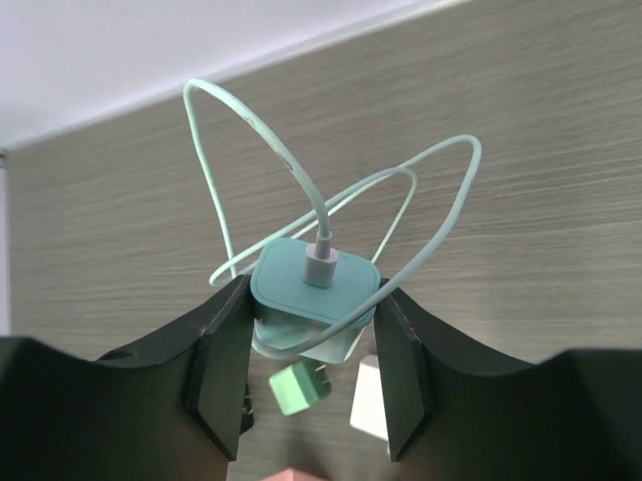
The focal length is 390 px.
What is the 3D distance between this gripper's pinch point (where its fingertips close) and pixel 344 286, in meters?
0.021

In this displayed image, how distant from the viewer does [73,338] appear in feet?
1.744

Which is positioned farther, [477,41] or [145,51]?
[145,51]

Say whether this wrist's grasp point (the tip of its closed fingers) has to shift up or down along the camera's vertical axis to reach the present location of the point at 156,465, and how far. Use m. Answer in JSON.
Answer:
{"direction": "down", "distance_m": 0.021}

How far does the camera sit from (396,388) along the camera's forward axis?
0.102m

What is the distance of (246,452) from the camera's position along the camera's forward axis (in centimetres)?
40.7

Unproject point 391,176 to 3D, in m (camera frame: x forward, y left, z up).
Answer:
(0.341, -0.060, 0.055)

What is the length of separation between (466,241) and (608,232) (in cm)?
9.5

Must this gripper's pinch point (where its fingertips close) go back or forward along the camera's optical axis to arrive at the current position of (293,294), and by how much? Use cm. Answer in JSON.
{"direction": "back", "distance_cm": 2.2}

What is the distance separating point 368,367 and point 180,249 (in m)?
0.253

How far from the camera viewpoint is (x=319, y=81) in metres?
0.369

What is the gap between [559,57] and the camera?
286mm

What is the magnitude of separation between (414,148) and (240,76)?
20.3 cm

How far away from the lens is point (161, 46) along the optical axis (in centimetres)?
37.5

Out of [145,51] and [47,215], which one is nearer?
[145,51]

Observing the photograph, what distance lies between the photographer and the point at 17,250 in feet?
1.938

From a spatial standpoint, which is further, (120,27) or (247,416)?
(247,416)

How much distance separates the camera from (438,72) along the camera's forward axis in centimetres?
32.3

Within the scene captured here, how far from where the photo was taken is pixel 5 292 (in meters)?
0.604

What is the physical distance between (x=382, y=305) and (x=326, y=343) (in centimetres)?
2.6

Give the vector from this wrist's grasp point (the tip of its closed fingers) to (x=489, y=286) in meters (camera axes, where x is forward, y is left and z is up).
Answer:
(0.158, -0.134, -0.018)

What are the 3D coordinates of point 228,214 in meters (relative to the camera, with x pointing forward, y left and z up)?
(0.416, 0.100, 0.027)

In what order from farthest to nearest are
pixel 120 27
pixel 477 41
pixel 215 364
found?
pixel 120 27, pixel 477 41, pixel 215 364

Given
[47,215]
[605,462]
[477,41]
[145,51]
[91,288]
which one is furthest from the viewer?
[47,215]

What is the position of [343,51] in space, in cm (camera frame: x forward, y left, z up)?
(35.9, -1.9, 17.3)

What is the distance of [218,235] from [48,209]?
313 millimetres

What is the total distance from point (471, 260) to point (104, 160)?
0.456m
